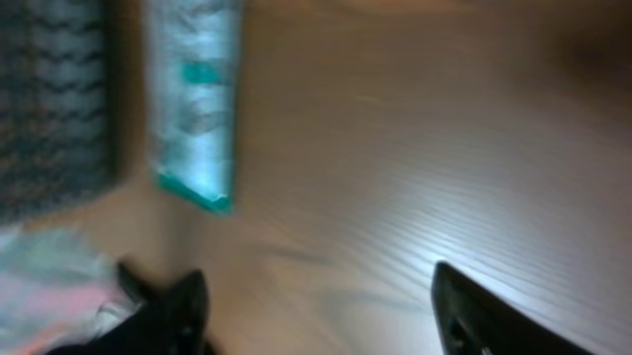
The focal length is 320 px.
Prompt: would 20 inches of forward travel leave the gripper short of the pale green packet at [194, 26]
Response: no

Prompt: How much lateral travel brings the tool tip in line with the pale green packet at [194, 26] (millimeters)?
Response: 116 left

